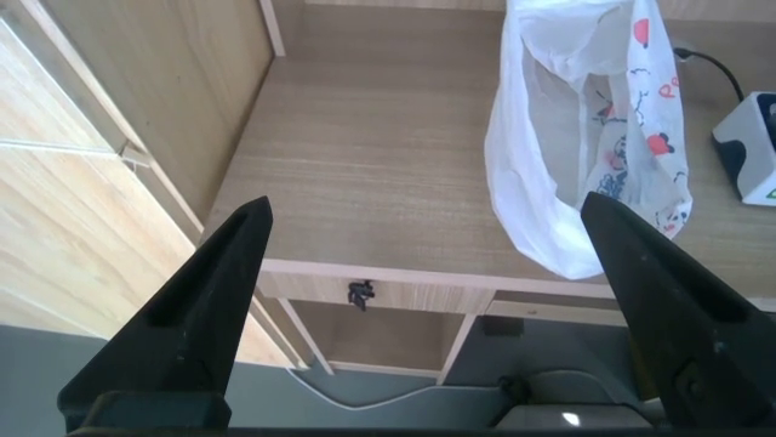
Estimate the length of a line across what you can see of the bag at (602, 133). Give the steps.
True size ≈ 20.1 cm
Endpoints: (486, 146), (683, 124)
Size in the image = √((683 - 486)² + (146 - 124)²) = 198 px
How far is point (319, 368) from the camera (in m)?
1.01
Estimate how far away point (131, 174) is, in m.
0.35
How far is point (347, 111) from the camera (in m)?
0.51
